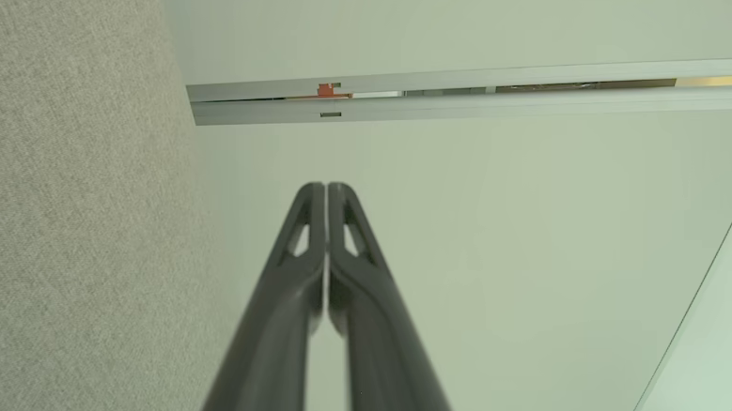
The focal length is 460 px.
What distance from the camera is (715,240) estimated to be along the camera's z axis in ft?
3.02

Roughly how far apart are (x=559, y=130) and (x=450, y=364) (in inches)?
24.41

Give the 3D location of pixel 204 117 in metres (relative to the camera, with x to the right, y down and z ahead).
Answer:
(-0.267, -0.147, 0.728)

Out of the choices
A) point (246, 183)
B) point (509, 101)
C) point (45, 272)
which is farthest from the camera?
point (246, 183)

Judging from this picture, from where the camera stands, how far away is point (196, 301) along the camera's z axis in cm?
39.7

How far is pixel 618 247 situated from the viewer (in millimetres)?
919

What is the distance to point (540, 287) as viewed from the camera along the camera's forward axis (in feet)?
3.22

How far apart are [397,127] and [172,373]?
20.89 inches

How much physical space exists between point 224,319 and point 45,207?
311mm

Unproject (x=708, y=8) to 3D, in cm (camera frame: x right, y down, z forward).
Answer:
(47.0, -27.1, 64.8)

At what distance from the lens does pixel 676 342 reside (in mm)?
1100

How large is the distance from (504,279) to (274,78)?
0.60 meters

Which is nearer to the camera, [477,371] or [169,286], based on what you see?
[169,286]

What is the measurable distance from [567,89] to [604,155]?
144mm

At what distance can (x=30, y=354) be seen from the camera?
0.19 meters

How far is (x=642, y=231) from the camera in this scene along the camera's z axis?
89.8 cm

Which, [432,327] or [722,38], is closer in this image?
[722,38]

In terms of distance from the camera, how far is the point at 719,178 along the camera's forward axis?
2.745 feet

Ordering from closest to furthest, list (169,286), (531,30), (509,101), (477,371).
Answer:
(169,286)
(531,30)
(509,101)
(477,371)

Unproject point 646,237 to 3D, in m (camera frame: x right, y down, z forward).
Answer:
(0.517, 0.058, 0.909)

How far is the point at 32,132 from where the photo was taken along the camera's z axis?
185 mm

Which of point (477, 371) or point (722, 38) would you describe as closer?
point (722, 38)

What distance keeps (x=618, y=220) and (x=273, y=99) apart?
65.3 centimetres
